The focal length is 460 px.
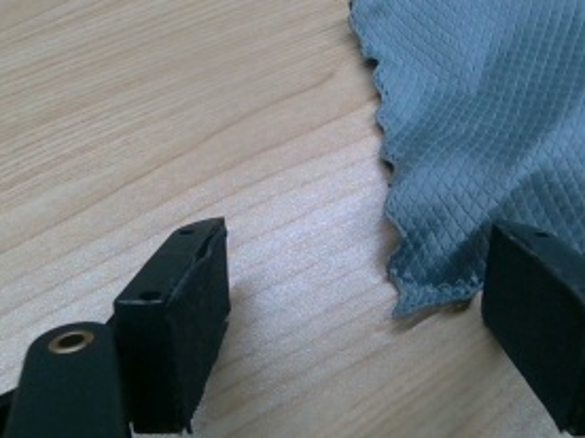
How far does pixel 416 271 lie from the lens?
9.8 cm

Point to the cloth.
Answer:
(552, 108)

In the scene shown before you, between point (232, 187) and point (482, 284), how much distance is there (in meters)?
0.07

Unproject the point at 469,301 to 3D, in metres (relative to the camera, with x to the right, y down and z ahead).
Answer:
(0.039, 0.018, 0.099)

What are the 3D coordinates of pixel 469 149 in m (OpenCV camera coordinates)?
(0.042, -0.016, 0.106)

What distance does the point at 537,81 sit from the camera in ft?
0.43

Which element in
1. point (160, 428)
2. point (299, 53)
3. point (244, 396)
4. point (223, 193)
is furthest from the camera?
point (299, 53)

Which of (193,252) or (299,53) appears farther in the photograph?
(299,53)

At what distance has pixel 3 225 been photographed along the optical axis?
0.400ft

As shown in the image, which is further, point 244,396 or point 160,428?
point 244,396

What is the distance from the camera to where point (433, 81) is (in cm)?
13.3

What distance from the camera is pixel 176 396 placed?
6.8 centimetres

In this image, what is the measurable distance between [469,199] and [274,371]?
0.06 meters

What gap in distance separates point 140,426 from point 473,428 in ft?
0.21

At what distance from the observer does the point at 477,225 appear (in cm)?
9.6

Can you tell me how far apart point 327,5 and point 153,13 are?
0.06 m

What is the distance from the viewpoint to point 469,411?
93 mm

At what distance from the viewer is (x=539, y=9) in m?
0.14
